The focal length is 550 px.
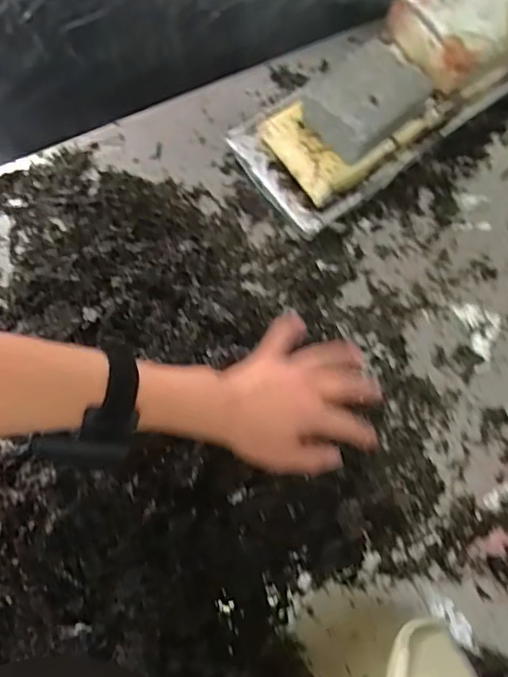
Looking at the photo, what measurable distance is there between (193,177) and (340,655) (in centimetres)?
50.5

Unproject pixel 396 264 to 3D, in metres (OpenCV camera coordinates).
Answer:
(0.152, -0.078, 0.607)

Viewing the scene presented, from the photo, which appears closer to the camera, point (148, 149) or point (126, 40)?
point (148, 149)

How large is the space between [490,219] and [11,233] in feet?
1.716

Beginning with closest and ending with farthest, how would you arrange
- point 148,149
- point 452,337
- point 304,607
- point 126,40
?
point 304,607 → point 452,337 → point 148,149 → point 126,40

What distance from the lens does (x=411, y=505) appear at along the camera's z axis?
519mm

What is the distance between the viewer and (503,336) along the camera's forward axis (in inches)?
22.89

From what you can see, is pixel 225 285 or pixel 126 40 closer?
pixel 225 285

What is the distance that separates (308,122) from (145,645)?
1.729 feet

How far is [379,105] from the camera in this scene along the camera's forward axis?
0.573m

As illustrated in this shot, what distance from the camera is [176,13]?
0.692m

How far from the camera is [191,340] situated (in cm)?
51.5

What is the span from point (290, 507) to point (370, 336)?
19.6 cm

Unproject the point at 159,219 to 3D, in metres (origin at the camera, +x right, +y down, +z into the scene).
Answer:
(-0.103, -0.127, 0.601)

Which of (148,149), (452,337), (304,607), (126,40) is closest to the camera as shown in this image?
(304,607)

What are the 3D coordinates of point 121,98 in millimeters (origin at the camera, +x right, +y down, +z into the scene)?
(-197, -354, 830)

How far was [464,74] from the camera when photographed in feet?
1.934

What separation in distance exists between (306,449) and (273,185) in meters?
0.306

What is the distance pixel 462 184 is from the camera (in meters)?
0.644

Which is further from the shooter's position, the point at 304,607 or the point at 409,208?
the point at 409,208

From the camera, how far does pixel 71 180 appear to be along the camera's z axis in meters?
0.615

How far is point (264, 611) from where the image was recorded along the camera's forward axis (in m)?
0.487

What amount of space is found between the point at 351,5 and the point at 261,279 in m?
0.387
